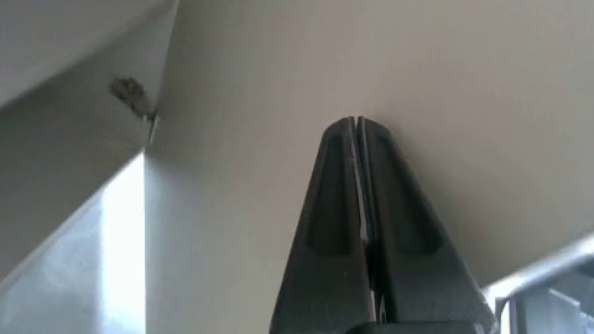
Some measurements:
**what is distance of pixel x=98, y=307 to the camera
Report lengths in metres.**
0.632 m

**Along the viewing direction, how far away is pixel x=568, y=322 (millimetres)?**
354 mm

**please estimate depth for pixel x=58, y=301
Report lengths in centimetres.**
61.0 cm

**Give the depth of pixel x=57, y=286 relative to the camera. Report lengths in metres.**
0.620 m

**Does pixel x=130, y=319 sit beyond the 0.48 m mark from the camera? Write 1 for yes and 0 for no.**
1

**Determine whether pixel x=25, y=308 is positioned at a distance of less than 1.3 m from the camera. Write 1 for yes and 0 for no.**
1

